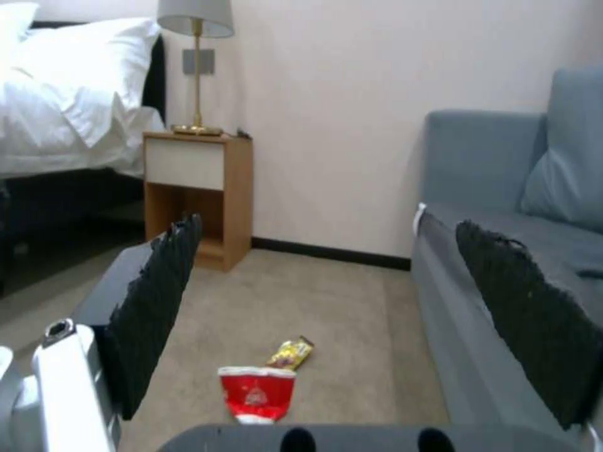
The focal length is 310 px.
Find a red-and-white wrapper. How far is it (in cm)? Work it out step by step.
Location: (258, 393)
Edges: (223, 395), (291, 395)
Size in the image = 291 - 223 = 68 px
Actual size: about 15.0 cm
Depth = focal length * actual size / size in the image = 310 * 15.0 / 68 = 68.4 cm
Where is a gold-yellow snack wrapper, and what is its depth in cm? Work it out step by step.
Location: (292, 353)
Edges: (280, 346), (301, 363)
Size in the image = sqrt((301 - 280)^2 + (363 - 346)^2) = 27 px
Actual size: about 7.4 cm
Depth = focal length * actual size / size in the image = 310 * 7.4 / 27 = 85.0 cm
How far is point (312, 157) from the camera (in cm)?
154.0
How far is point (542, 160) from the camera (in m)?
1.12
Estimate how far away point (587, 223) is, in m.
0.90
